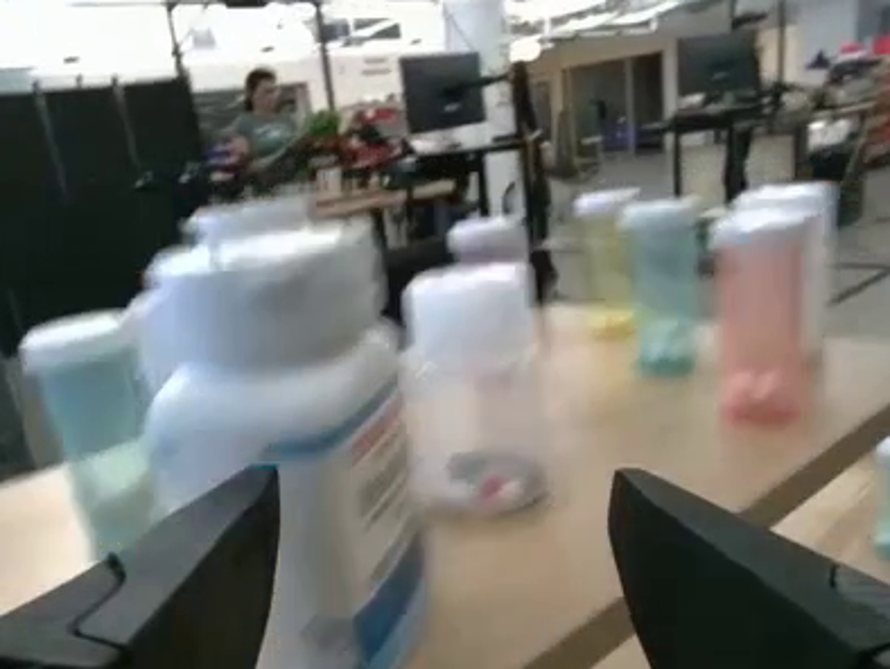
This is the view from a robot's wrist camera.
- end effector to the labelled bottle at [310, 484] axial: 8 millimeters
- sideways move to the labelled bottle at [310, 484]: left 23 millimeters
